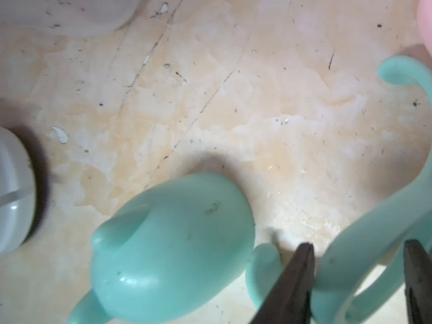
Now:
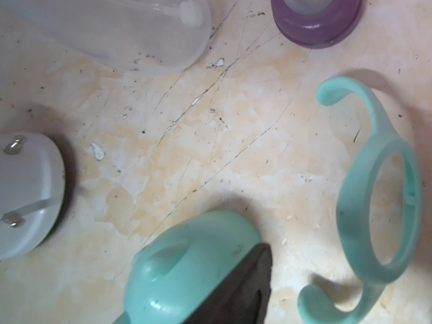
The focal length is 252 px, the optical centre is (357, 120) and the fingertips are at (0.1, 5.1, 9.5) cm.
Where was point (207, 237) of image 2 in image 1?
[172, 200]
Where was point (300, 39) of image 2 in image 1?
out of view
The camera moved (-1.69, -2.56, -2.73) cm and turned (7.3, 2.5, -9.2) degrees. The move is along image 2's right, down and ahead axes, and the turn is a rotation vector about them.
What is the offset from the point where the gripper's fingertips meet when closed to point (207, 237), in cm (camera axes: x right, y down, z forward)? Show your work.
In image 1: (172, 200)
Lens distortion: small
Corrected for the turn = (172, 200) rotated by (-7.3, -2.5, 9.2) degrees = (132, 206)
Shift in x = 132 − 207 = -75 px
Pixels from centre = 132 − 357 = -225 px
Depth = (focal length × move right − pixels from centre × move ahead) / shift = (252 × (-1.69) − (-225) × (-2.73)) / (-75) = (-425.88 − 614.25) / (-75) = -1040.13 / (-75) = 13.9 cm
Right of the camera ≈ -8.3 cm
Down from the camera ≈ 6.1 cm
Offset = (right, down, depth) − fingertips = (-8.3, 6.1, 13.9) − (0.1, 5.1, 9.5) = (-8.4, 1.0, 4.4) cm
Between the fingers? no
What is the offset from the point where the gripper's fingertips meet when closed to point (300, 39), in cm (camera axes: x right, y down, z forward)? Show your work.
In image 1: out of view, so can't triangulate
Estimated depth ≈ 17.6 cm
Right of the camera ≈ -4.0 cm
Down from the camera ≈ -5.3 cm
Offset = (right, down, depth) − fingertips = (-4.0, -5.3, 17.6) − (0.1, 5.1, 9.5) = (-4.1, -10.4, 8.1) cm
Between the fingers? no
